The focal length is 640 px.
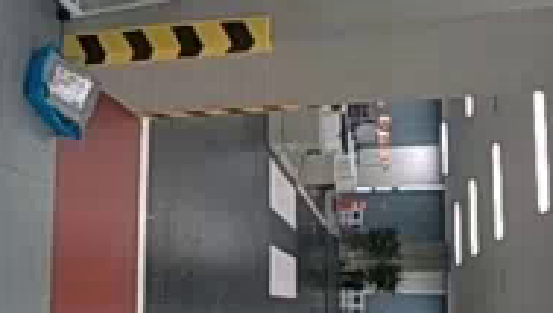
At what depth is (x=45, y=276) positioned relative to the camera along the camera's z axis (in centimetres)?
216.7

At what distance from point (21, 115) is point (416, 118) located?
39.429 ft

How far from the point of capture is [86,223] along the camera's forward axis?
2534 mm

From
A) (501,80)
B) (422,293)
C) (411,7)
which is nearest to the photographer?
(411,7)

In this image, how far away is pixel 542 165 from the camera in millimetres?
6287

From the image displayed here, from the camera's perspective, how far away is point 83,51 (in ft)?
7.922

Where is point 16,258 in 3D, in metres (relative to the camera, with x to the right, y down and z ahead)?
(-0.853, 0.333, 1.992)

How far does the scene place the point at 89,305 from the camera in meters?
2.503

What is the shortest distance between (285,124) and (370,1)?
200.41 inches

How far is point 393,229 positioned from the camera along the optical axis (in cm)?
1321.6

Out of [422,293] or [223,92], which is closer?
[223,92]

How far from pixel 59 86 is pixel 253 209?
12.697ft

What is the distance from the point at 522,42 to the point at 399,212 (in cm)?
1114.5

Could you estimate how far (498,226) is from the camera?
8571 mm

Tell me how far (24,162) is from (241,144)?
3517mm

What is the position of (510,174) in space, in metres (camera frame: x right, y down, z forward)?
(2.821, 0.236, 7.980)

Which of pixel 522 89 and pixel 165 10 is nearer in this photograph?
pixel 165 10

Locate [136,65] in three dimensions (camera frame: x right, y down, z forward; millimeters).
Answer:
(-557, -352, 2517)

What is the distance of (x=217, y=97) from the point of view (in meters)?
2.851

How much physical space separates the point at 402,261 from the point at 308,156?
5.055 meters

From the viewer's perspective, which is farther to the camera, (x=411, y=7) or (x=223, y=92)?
(x=223, y=92)

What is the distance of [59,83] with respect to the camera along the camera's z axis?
7.196 ft

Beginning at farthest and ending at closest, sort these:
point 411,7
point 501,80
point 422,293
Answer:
1. point 422,293
2. point 501,80
3. point 411,7
